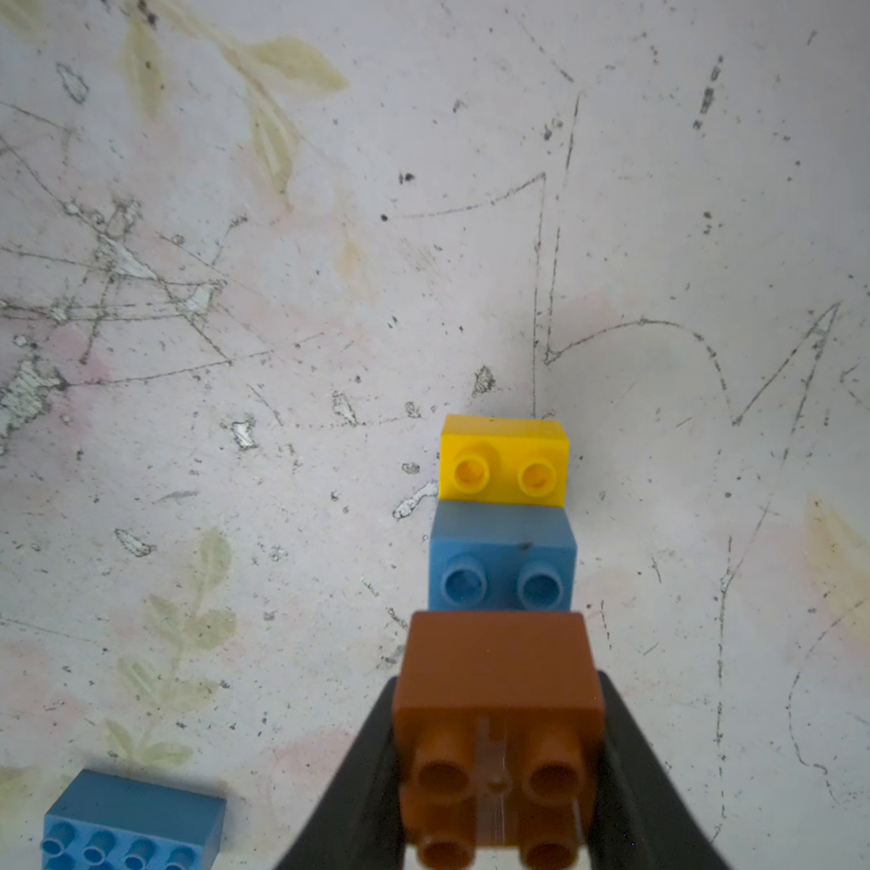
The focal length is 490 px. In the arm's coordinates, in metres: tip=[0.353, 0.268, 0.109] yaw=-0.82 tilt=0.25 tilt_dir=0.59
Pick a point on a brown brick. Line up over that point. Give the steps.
Brown brick: pixel (496, 663)
Going straight down, the gripper lands at: (492, 705)
Error right in the image ~ -0.001 m
Error up in the image ~ 0.018 m
Image right, in the arm's axes = (cos(yaw), sin(yaw)) = (cos(-0.82), sin(-0.82)) = (0.682, -0.731)
Image up, in the arm's axes = (-sin(yaw), cos(yaw)) = (0.731, 0.682)
Move = error right * image right + error up * image up = -0.001 * (0.682, -0.731) + 0.018 * (0.731, 0.682) = (0.012, 0.013) m
New position = tip + move = (0.353, 0.268) + (0.012, 0.013) = (0.365, 0.281) m
Length of the move = sqrt(0.012**2 + 0.013**2) = 0.018 m
Lined up before the move (within 0.02 m)? 0.018 < 0.02, so yes
